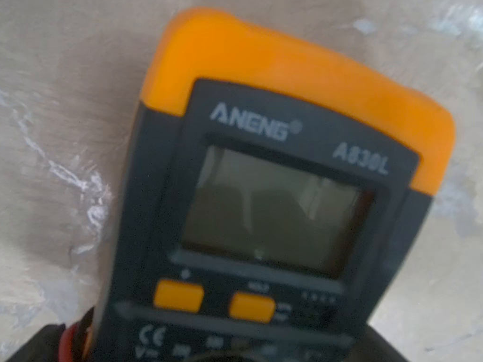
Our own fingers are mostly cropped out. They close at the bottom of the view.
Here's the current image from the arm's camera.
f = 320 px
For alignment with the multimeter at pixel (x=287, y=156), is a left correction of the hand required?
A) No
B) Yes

A

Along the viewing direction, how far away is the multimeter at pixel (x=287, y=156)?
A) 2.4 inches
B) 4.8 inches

A

